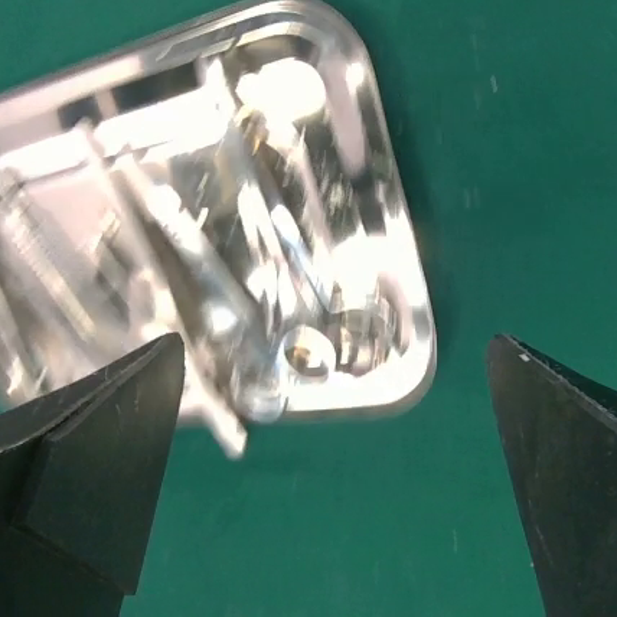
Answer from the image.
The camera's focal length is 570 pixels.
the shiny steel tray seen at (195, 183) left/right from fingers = Left 0.058 metres
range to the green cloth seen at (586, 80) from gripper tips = 0.118 metres
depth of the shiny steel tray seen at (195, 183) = 0.232 metres
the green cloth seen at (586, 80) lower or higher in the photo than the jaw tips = Higher
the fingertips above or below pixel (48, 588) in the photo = Above
